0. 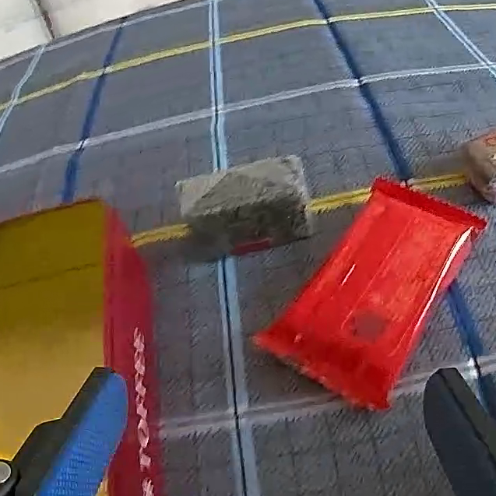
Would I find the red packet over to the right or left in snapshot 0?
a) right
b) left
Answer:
a
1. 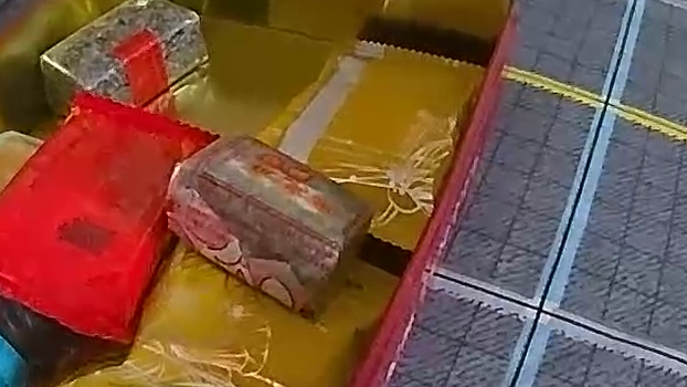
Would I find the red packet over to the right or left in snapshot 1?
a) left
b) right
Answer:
a
